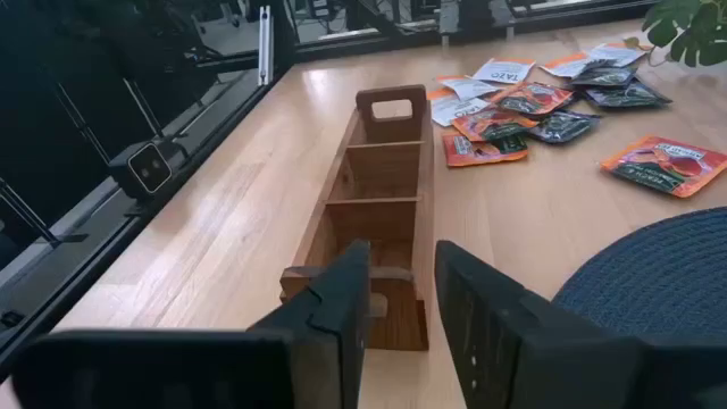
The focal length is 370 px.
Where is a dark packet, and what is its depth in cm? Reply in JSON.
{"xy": [604, 75], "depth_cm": 42.1}
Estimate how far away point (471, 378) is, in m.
0.078
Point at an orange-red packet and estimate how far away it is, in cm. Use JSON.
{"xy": [466, 152], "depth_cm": 35.5}
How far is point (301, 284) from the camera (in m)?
0.200
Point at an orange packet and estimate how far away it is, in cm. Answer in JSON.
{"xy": [531, 98], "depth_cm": 42.1}
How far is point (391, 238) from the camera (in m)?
0.265
